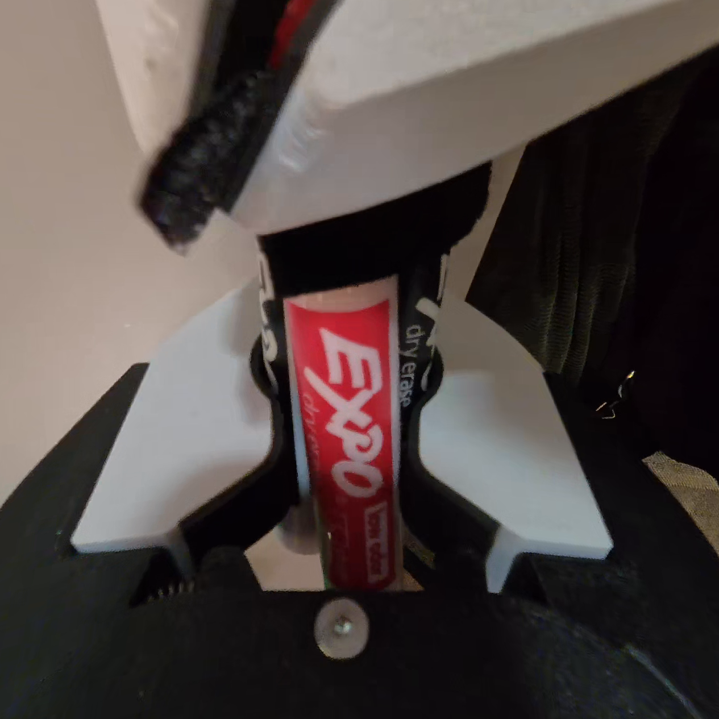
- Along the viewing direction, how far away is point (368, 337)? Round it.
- About 3 inches
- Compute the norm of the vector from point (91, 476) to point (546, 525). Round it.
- About 3 inches
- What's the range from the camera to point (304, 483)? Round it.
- About 4 inches
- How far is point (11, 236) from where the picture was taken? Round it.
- About 6 inches
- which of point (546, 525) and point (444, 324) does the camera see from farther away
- Point (444, 324)
